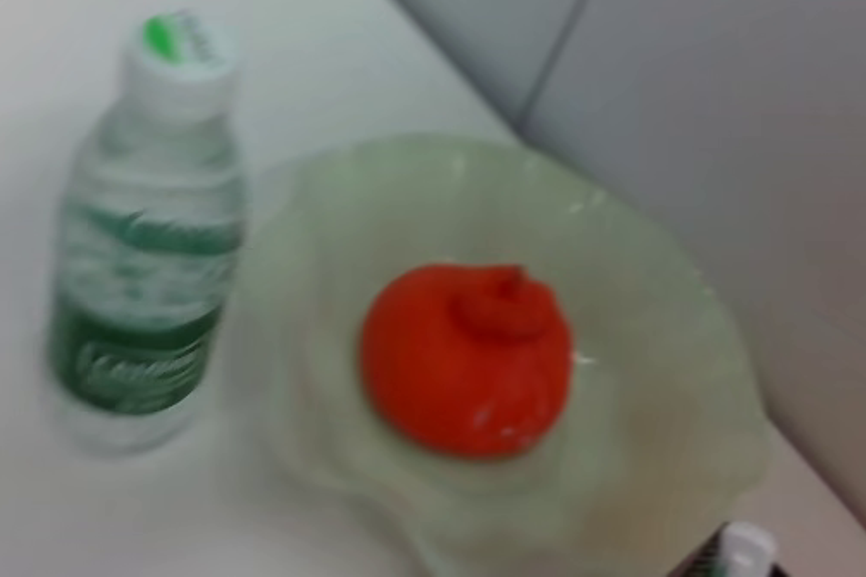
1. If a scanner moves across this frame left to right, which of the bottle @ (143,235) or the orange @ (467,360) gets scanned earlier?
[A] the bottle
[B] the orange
[A]
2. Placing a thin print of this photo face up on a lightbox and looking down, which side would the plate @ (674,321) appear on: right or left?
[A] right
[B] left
[A]
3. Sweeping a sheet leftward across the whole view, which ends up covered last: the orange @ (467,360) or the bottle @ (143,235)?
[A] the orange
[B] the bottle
[B]
